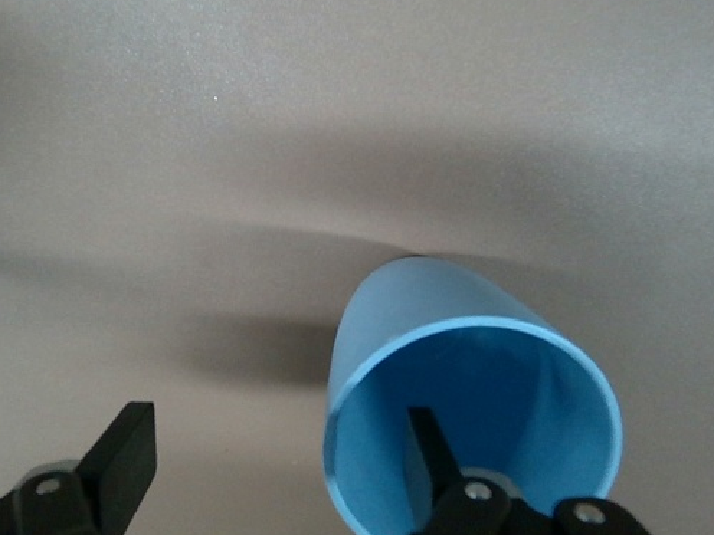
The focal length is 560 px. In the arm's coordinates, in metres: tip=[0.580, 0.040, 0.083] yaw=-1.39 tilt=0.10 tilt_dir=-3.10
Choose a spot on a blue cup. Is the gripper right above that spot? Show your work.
Blue cup: at (500, 417)
Spot straight below the gripper: (293, 339)
Offset right in the picture ≈ 0.079 m
Offset up in the picture ≈ -0.014 m
Picture right, in the arm's axes = (cos(yaw), sin(yaw)) = (cos(-1.39), sin(-1.39)) = (0.180, -0.984)
Picture up, in the arm's axes = (-sin(yaw), cos(yaw)) = (0.984, 0.180)
Move = offset right × picture right + offset up × picture up = 0.079 × (0.180, -0.984) + (-0.014) × (0.984, 0.180) = (0.000, -0.080) m
Target = tip + move = (0.580, 0.040) + (0.000, -0.080) = (0.580, -0.040) m
Length of the move = √(0.000² + (-0.080)²) = 0.080 m
Lined up (within 0.02 m)? 0.080 ≥ 0.02, so no
